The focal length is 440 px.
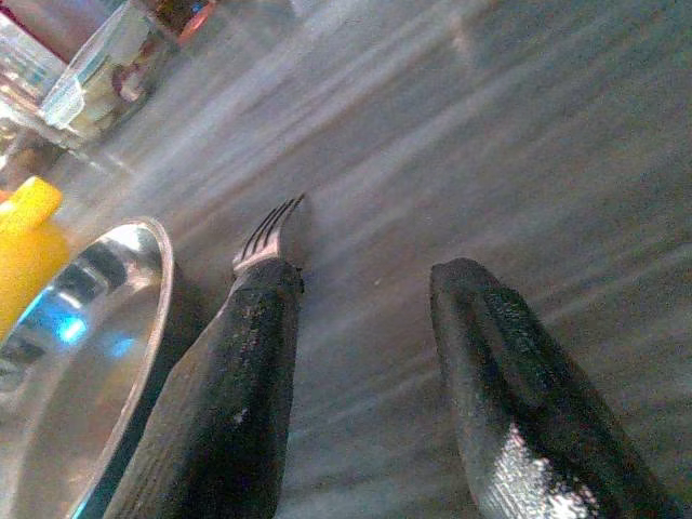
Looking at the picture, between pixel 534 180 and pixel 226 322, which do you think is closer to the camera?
pixel 226 322

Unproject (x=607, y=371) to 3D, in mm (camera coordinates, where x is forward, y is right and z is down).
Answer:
(73, 44, 20)

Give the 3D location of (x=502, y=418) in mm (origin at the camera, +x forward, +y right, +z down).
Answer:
(63, 23, 24)

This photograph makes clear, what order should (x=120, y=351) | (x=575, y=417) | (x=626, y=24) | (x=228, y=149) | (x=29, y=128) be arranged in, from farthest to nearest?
(x=29, y=128)
(x=228, y=149)
(x=120, y=351)
(x=626, y=24)
(x=575, y=417)

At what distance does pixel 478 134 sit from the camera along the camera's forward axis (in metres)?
0.131

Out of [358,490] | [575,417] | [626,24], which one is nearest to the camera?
[575,417]

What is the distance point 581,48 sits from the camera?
0.124 metres

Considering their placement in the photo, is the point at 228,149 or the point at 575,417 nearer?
the point at 575,417

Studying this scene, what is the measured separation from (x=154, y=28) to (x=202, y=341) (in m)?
0.502

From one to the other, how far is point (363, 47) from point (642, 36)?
127mm

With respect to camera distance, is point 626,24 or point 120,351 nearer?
point 626,24

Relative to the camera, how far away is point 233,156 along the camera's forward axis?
0.777 ft

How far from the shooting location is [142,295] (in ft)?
0.661

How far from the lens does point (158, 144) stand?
345 millimetres

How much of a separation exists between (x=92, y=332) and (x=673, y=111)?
0.250 metres

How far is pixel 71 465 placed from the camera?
18.0 cm

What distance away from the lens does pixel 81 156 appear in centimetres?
52.3

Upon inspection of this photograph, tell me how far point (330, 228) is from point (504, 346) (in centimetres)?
8.8

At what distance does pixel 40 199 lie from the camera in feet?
0.836

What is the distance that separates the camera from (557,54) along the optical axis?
0.128 meters

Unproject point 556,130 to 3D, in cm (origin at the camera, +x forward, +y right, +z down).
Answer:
(11.4, 5.6, -3.3)

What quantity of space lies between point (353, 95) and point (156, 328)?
12.5cm

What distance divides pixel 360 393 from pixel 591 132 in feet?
0.285
